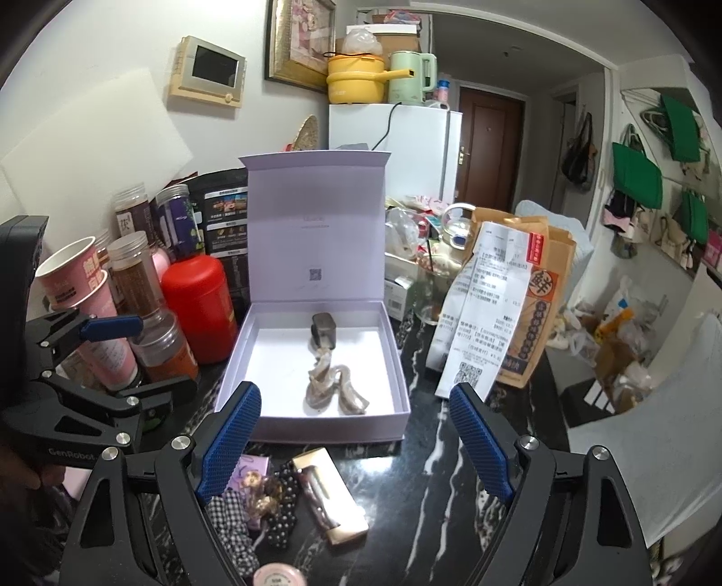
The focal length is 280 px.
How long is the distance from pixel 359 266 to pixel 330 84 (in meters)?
0.875

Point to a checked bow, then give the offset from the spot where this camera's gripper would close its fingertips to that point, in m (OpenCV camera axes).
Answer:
[235, 528], offset (-0.114, 0.170, 0.051)

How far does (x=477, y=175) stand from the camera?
3205mm

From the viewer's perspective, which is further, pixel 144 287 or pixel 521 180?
pixel 521 180

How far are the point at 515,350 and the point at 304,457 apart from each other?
31.1cm

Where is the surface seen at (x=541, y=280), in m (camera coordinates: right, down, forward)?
(0.231, -0.035, 0.289)

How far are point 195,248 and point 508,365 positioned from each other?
506mm

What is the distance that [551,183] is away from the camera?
223.0 centimetres

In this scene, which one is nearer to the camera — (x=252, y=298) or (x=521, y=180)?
(x=252, y=298)

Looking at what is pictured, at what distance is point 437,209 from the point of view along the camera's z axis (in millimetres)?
873

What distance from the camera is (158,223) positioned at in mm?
349

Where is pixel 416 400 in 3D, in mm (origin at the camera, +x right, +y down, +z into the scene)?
(83, 128, 361)

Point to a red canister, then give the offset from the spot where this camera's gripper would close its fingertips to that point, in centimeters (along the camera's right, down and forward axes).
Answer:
(199, 307), offset (-21.6, -3.7, 21.0)

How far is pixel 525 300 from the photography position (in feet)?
1.013

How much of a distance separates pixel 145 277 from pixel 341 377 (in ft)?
0.933

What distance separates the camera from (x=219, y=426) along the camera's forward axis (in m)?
0.083

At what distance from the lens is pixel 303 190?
404 mm

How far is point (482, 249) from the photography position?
334mm

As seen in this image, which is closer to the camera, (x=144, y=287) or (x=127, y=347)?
(x=127, y=347)

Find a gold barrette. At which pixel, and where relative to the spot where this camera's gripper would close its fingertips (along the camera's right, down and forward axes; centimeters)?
(330, 501), offset (-2.5, 14.1, 8.1)
